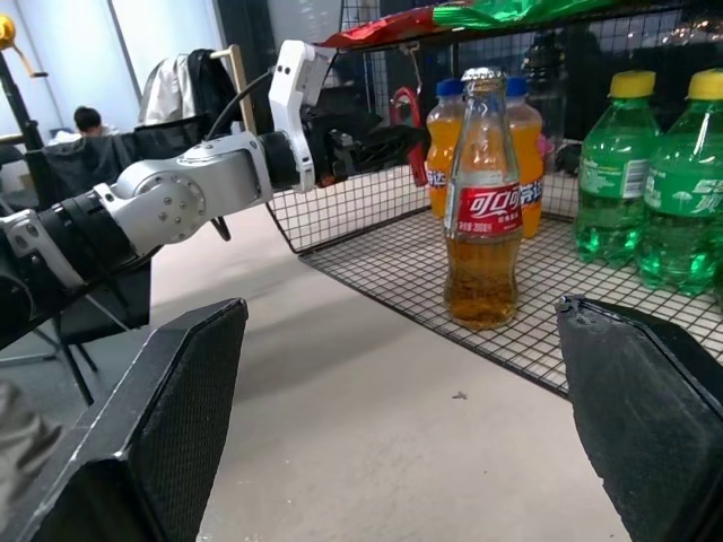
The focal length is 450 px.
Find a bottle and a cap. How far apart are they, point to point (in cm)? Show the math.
Bottle: at (482, 215), depth ≈ 29.4 cm
Cap: at (634, 84), depth ≈ 33.1 cm
Offset across the image ≈ 16.3 cm
Depth offset = 33.1 − 29.4 = 3.7 cm
Total distance = √(offset across the image² + depth offset²) = √(16.3² + 3.7²) = 16.7 cm
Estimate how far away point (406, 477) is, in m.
0.235
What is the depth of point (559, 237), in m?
0.463
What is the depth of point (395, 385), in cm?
30.0
